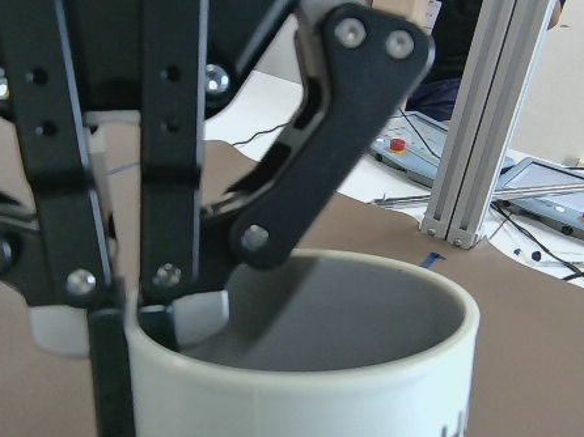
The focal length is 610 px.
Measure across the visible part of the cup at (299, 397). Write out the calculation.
Actual size ≈ 6.3 cm
Edges: (134, 397), (468, 397)
Size in the image = 468 - 134 = 334 px
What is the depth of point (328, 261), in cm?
15.7
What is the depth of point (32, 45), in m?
0.101
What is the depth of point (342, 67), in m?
0.116
